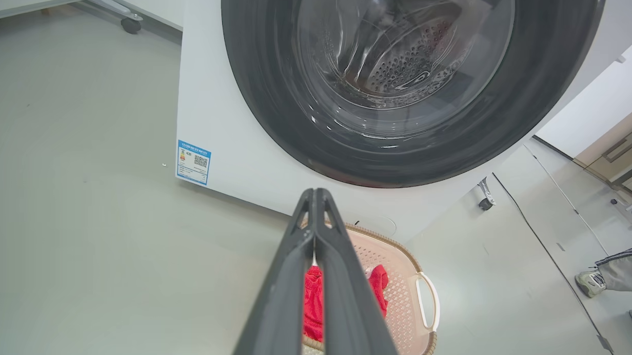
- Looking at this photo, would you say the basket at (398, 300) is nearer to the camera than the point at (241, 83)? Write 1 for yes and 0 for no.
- 0
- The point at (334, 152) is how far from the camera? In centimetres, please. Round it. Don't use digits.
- forty-five centimetres
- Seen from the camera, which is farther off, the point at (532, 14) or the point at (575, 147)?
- the point at (575, 147)
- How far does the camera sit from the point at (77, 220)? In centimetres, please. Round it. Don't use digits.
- forty-five centimetres
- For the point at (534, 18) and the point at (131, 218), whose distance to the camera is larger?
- the point at (131, 218)
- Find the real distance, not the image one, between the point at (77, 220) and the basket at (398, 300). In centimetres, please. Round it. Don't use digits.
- sixty-seven centimetres
